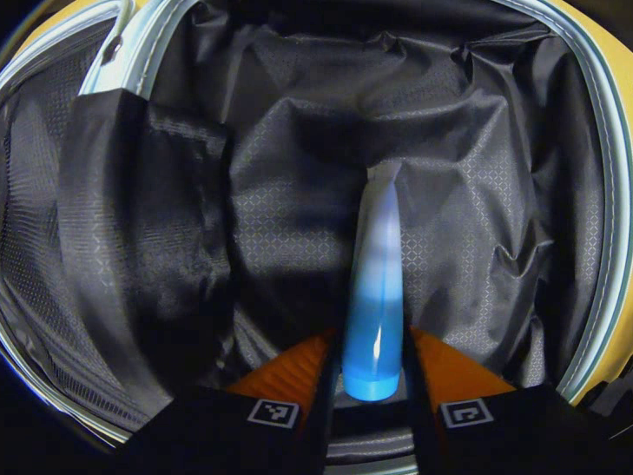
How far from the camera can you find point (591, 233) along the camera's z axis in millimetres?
91

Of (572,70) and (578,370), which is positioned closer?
(572,70)

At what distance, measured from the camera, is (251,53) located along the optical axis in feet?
0.373

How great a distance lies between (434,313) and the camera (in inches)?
5.69

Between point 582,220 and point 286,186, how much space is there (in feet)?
0.523

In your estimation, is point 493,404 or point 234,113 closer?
point 493,404

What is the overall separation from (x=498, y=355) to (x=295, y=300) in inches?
5.86

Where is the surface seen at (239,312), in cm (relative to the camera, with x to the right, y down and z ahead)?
(-4.1, 4.3, 13.3)

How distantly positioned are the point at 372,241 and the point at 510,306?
0.114 meters

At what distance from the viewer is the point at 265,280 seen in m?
0.134

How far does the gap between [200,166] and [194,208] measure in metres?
0.019

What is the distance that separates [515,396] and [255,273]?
4.87 inches

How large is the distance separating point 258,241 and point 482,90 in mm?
158

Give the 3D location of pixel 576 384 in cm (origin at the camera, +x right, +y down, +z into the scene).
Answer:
(15.8, 12.1, 9.3)

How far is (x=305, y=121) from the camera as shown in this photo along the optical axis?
12.3cm

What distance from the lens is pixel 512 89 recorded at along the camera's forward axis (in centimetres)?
11.6

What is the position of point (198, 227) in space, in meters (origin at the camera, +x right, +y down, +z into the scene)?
(-0.048, -0.004, 0.103)

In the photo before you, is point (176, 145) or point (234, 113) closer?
point (176, 145)

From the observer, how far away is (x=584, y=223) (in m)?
0.094

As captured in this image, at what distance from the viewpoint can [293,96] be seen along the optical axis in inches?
4.73

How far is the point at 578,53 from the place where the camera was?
61mm
